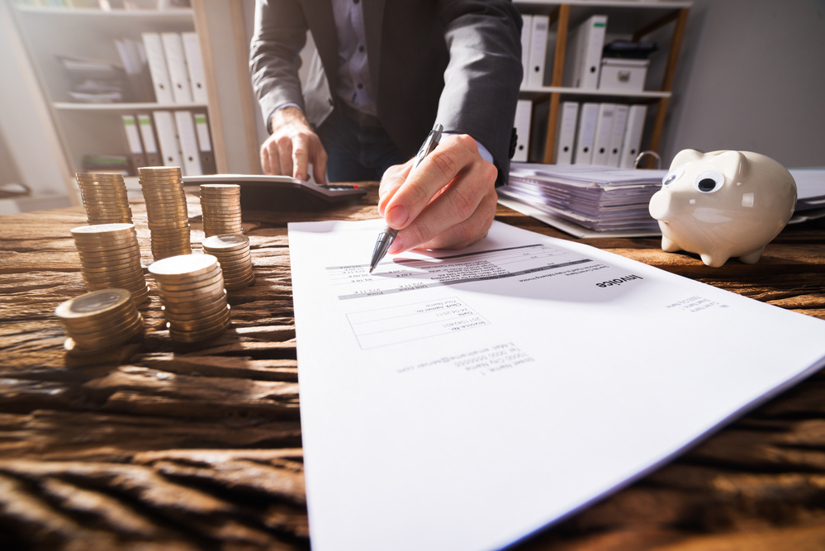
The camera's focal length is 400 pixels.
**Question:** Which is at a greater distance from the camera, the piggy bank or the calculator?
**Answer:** The more distant is the calculator.

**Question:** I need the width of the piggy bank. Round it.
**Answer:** Just about 4 inches.

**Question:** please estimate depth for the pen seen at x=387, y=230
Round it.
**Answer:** Estimated at 11 inches.

